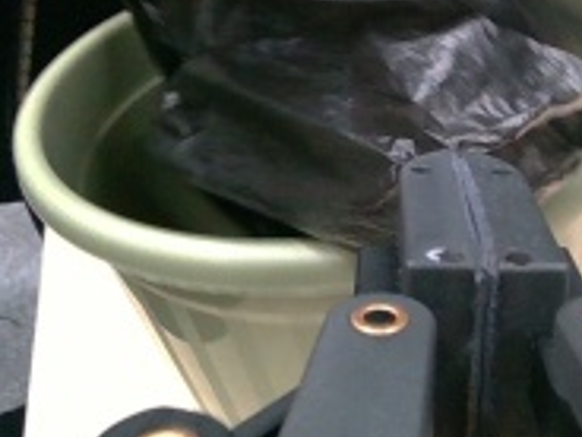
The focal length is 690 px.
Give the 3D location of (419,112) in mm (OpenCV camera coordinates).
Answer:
(32, -26, 166)

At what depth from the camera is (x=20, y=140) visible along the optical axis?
0.725 ft

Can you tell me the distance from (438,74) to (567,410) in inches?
4.53

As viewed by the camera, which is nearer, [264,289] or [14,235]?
[264,289]

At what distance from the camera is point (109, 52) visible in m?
0.283

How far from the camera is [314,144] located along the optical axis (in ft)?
0.561

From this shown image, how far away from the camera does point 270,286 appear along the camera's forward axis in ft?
0.552

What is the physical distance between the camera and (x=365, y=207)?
6.36 inches

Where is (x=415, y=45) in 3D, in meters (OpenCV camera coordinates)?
(0.032, -0.044, 0.172)

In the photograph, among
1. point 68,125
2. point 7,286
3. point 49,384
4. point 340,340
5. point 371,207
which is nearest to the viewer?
point 340,340

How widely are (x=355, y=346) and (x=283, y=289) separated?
100mm

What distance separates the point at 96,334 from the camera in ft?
1.433

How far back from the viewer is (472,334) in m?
0.080

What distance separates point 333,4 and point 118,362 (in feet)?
0.981

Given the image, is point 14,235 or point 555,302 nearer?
point 555,302

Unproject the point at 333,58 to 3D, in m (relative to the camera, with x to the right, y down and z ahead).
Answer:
(0.011, -0.042, 0.177)

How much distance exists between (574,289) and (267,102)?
110 millimetres

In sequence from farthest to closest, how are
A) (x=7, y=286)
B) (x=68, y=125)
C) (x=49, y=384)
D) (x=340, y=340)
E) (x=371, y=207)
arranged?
(x=7, y=286) → (x=49, y=384) → (x=68, y=125) → (x=371, y=207) → (x=340, y=340)

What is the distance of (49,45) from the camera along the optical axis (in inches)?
49.42

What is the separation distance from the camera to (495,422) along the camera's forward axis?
83mm

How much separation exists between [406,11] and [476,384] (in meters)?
0.116

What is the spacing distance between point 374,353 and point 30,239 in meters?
1.697

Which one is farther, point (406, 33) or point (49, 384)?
point (49, 384)
